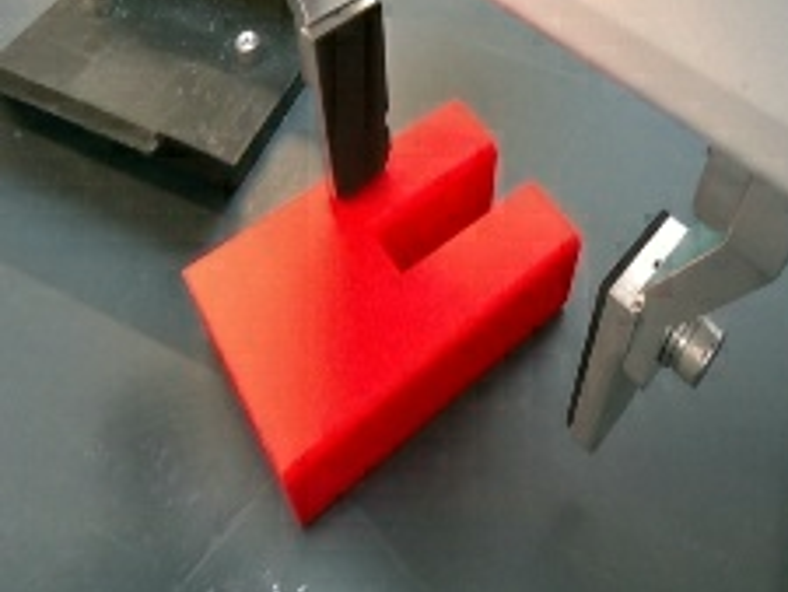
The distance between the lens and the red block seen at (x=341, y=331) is 0.148 m.
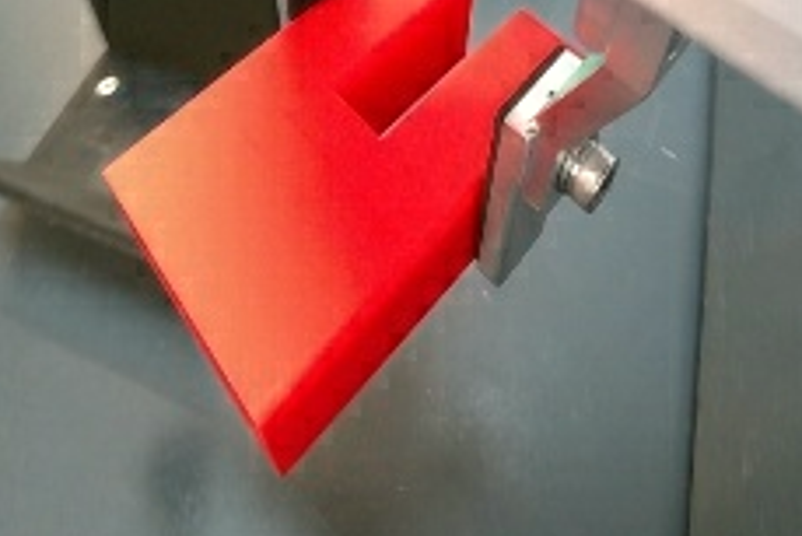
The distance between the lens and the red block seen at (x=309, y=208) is 0.124 m.
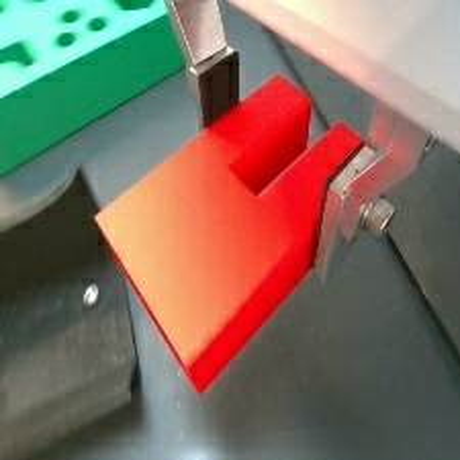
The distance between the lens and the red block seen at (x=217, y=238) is 0.124 m.
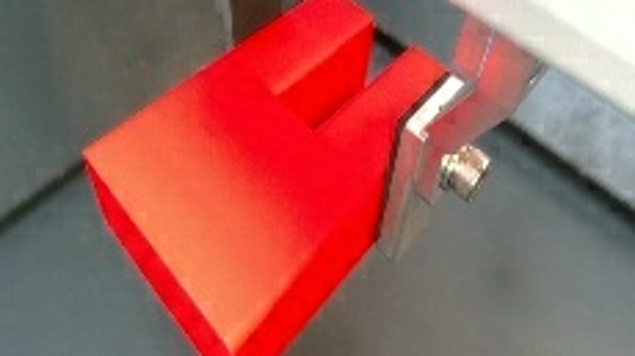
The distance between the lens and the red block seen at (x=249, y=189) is 0.119 m.
